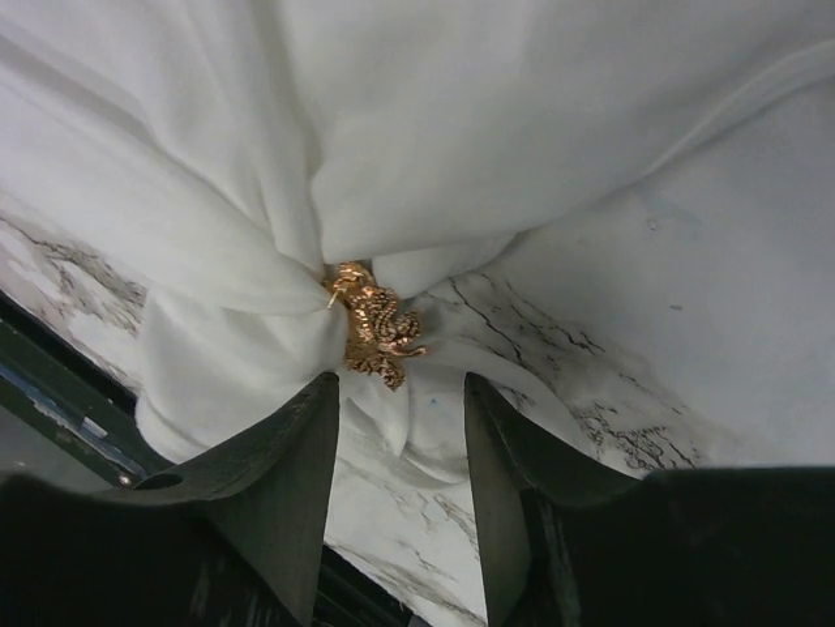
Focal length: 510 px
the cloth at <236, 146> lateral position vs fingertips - 3.6 centimeters to the left.
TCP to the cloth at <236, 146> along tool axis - 2.3 centimeters.
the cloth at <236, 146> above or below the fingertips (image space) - Above.
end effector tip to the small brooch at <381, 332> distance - 2.0 centimeters.
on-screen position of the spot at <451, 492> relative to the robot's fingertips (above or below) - Below.
